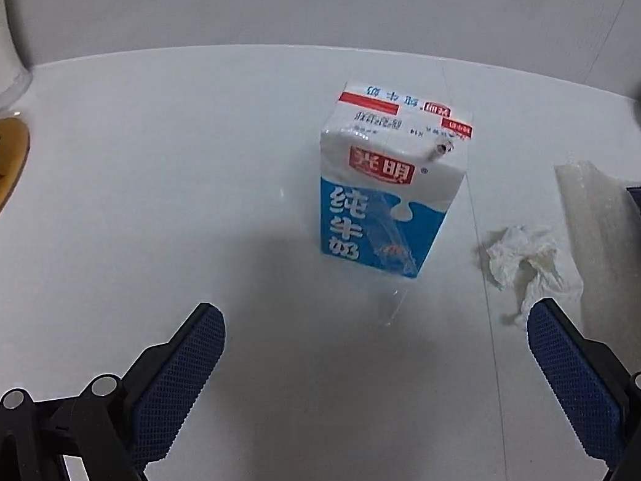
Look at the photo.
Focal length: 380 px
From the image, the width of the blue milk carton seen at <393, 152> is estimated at 6 centimeters.
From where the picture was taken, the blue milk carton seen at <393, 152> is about 15 centimeters away.
